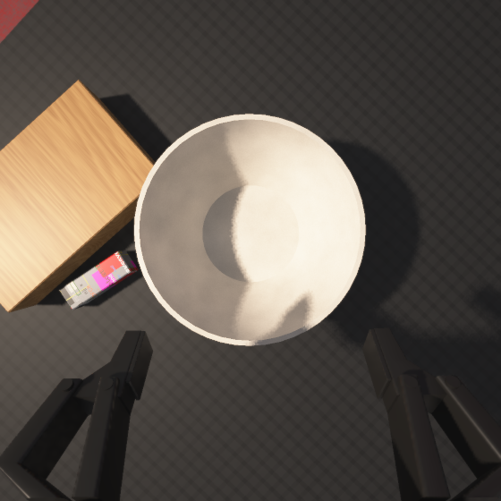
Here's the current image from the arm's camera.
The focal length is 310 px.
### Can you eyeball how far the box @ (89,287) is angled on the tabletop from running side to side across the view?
33°

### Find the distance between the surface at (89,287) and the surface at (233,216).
13.2 cm

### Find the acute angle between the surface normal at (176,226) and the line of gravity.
60°

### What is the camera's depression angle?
89°

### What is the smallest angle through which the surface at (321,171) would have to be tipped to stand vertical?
21°

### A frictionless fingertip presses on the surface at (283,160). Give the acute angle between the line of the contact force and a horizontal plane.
27°

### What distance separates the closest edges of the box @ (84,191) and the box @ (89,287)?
0.8 cm

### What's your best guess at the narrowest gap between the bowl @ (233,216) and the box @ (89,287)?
4.5 cm

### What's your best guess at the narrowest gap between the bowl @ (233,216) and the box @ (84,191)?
1.9 cm

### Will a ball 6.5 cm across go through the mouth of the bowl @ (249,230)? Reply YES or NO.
YES

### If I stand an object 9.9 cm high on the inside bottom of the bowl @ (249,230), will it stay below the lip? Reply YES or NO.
NO

